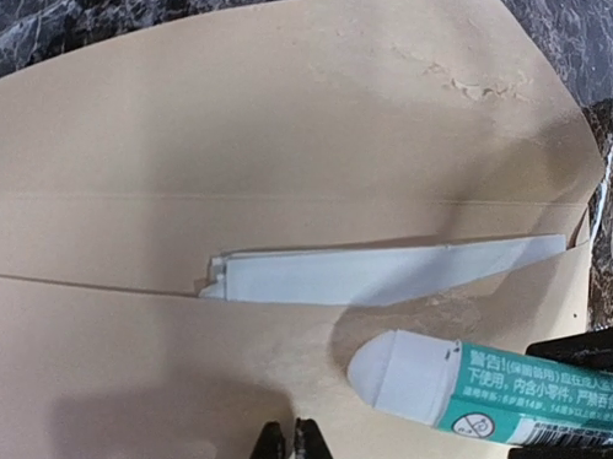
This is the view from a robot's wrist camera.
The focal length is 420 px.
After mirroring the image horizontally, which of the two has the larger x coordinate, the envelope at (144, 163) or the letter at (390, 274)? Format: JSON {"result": "the envelope"}
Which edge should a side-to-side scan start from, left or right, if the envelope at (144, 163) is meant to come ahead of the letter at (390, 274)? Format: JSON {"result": "left"}
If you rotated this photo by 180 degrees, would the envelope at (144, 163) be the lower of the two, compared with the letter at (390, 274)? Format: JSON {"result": "yes"}
